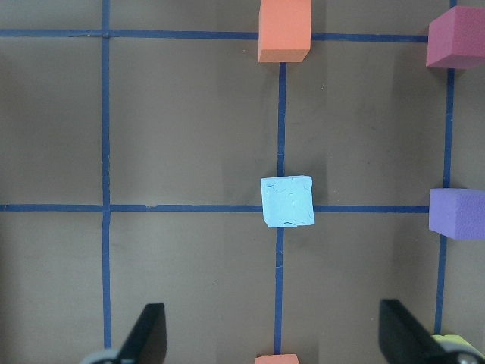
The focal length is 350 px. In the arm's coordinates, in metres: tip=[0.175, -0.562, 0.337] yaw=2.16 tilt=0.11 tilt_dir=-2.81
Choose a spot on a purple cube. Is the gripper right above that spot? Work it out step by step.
Purple cube: at (456, 212)
Where the gripper would land: (247, 221)
Gap right in the picture ≈ 0.262 m
Gap up in the picture ≈ 0.012 m
Picture right, in the arm's axes = (cos(yaw), sin(yaw)) = (cos(2.16), sin(2.16)) = (-0.556, 0.831)
Picture up, in the arm's axes = (-sin(yaw), cos(yaw)) = (-0.831, -0.556)
Move = gap right * picture right + gap up * picture up = 0.262 * (-0.556, 0.831) + 0.012 * (-0.831, -0.556) = (-0.156, 0.211) m
Goal = tip + move = (0.175, -0.562) + (-0.156, 0.211) = (0.019, -0.351) m
Distance to move = sqrt((-0.156)^2 + 0.211^2) = 0.262 m
Lined up (within 0.02 m)? 0.262 >= 0.02, so no
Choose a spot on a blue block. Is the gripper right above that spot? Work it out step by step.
Blue block: at (287, 202)
Where the gripper would land: (247, 221)
Gap right in the picture ≈ 0.049 m
Gap up in the picture ≈ 0.031 m
Picture right, in the arm's axes = (cos(yaw), sin(yaw)) = (cos(2.16), sin(2.16)) = (-0.556, 0.831)
Picture up, in the arm's axes = (-sin(yaw), cos(yaw)) = (-0.831, -0.556)
Move = gap right * picture right + gap up * picture up = 0.049 * (-0.556, 0.831) + 0.031 * (-0.831, -0.556) = (-0.053, 0.023) m
Goal = tip + move = (0.175, -0.562) + (-0.053, 0.023) = (0.122, -0.539) m
Distance to move = sqrt((-0.053)^2 + 0.023^2) = 0.058 m
Lined up (within 0.02 m)? 0.058 >= 0.02, so no
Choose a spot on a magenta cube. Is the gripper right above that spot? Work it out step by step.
Magenta cube: at (455, 37)
Where the gripper would land: (247, 221)
Gap right in the picture ≈ 0.257 m
Gap up in the picture ≈ 0.228 m
Picture right, in the arm's axes = (cos(yaw), sin(yaw)) = (cos(2.16), sin(2.16)) = (-0.556, 0.831)
Picture up, in the arm's axes = (-sin(yaw), cos(yaw)) = (-0.831, -0.556)
Move = gap right * picture right + gap up * picture up = 0.257 * (-0.556, 0.831) + 0.228 * (-0.831, -0.556) = (-0.332, 0.087) m
Goal = tip + move = (0.175, -0.562) + (-0.332, 0.087) = (-0.157, -0.475) m
Distance to move = sqrt((-0.332)^2 + 0.087^2) = 0.343 m
Lined up (within 0.02 m)? 0.343 >= 0.02, so no
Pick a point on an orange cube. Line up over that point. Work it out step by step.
Orange cube: at (284, 29)
Where the gripper would land: (247, 221)
Gap right in the picture ≈ 0.048 m
Gap up in the picture ≈ 0.239 m
Picture right, in the arm's axes = (cos(yaw), sin(yaw)) = (cos(2.16), sin(2.16)) = (-0.556, 0.831)
Picture up, in the arm's axes = (-sin(yaw), cos(yaw)) = (-0.831, -0.556)
Move = gap right * picture right + gap up * picture up = 0.048 * (-0.556, 0.831) + 0.239 * (-0.831, -0.556) = (-0.225, -0.093) m
Goal = tip + move = (0.175, -0.562) + (-0.225, -0.093) = (-0.050, -0.655) m
Distance to move = sqrt((-0.225)^2 + (-0.093)^2) = 0.243 m
Lined up before the move (within 0.02 m)? 0.243 >= 0.02, so no
